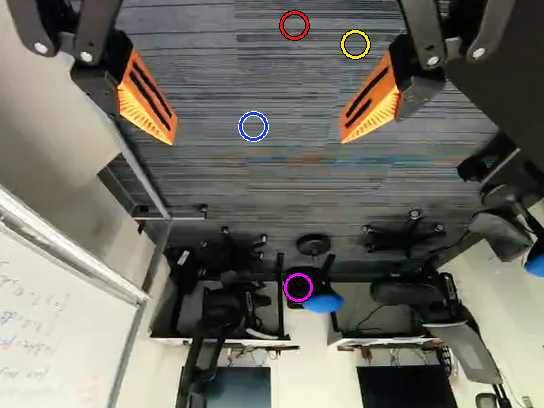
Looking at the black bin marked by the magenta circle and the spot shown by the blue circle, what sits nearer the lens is the spot shown by the blue circle.
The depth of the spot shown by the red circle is 2.6 ft.
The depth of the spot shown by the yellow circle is 2.8 ft.
